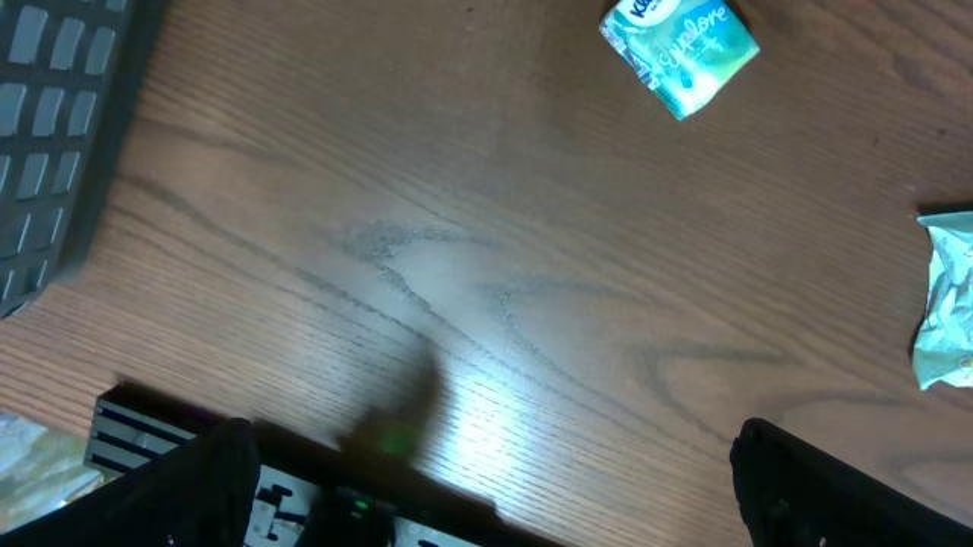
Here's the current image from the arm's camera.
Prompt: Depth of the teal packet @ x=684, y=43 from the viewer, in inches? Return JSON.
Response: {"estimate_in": 10.6}

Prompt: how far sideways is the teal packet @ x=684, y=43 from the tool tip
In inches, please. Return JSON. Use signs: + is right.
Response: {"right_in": 4.2}

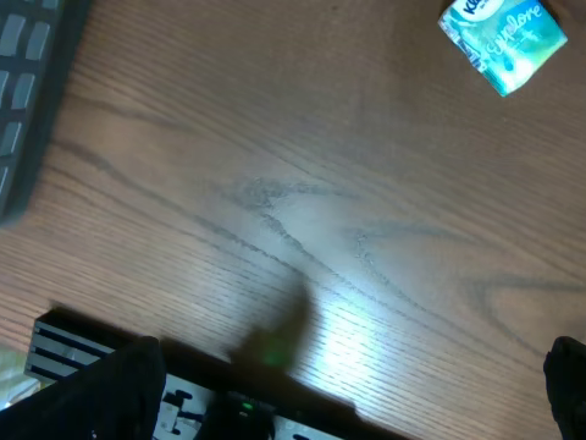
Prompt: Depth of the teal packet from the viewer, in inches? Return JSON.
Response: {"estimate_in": 10.6}

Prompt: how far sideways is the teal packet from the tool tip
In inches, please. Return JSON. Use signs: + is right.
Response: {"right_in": 4.2}

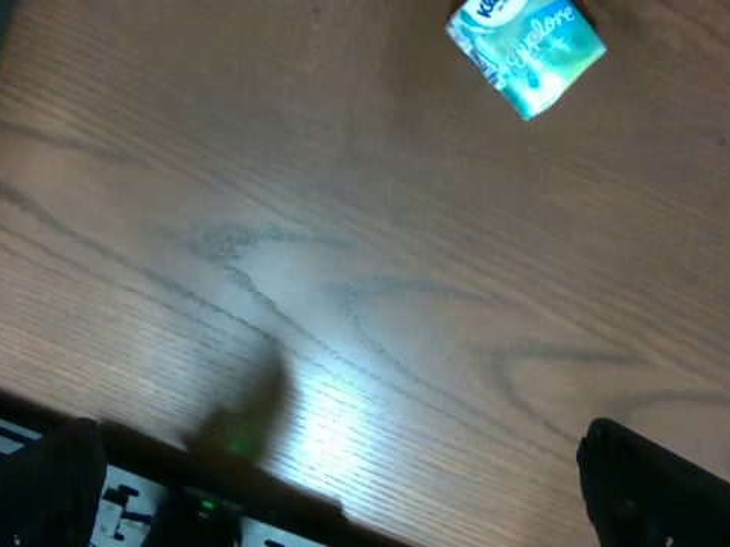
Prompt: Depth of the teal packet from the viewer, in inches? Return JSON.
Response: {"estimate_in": 10.6}

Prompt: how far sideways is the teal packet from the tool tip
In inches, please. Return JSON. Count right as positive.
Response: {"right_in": 4.2}

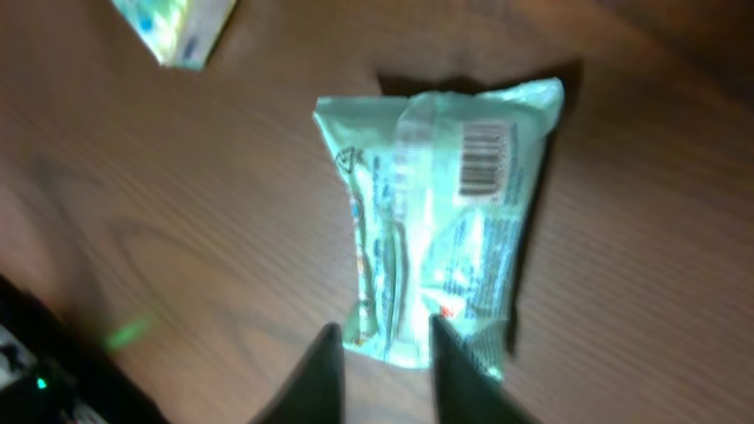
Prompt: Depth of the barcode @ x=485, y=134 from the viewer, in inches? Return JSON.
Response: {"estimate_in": 4.7}

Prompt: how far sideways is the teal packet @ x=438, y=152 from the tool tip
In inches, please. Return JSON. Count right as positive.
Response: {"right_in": 0.8}

